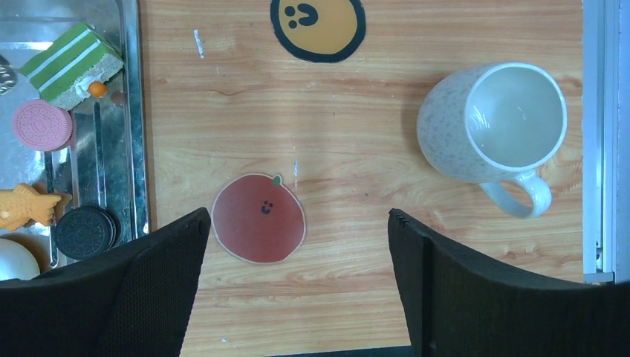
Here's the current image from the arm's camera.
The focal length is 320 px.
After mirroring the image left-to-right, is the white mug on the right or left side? left
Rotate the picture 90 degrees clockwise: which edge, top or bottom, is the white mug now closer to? bottom
